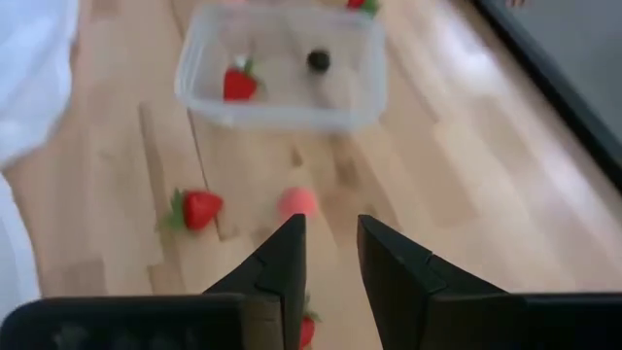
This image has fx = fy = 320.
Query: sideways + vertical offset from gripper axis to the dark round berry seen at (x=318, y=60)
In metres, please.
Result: 0.002 m left; 0.051 m up
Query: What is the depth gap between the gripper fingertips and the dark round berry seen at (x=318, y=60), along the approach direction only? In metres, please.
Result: approx. 0.238 m
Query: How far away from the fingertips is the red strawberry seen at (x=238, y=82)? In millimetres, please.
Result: approx. 219 mm
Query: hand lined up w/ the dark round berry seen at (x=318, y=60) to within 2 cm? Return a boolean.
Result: false
